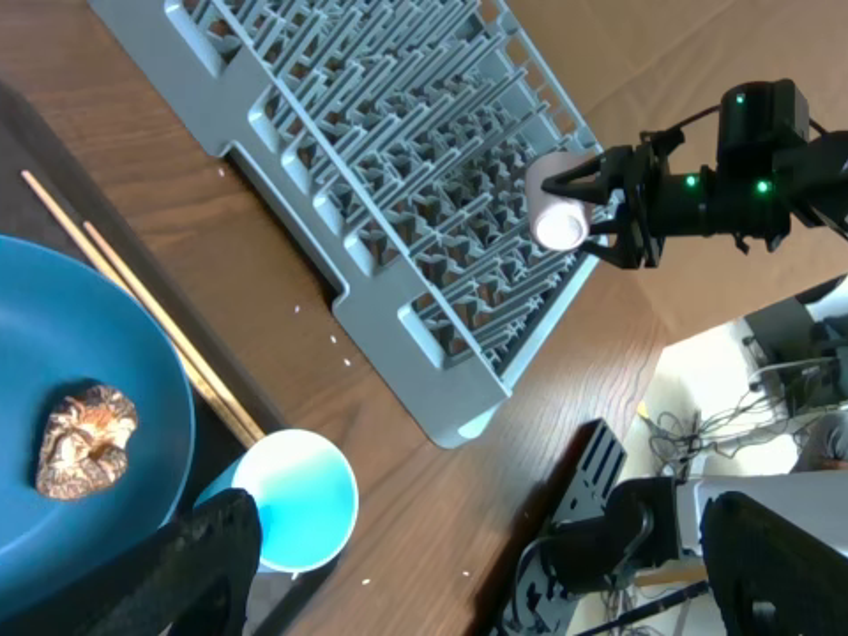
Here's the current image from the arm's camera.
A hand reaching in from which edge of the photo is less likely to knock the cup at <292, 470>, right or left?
right
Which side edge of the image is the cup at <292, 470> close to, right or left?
left
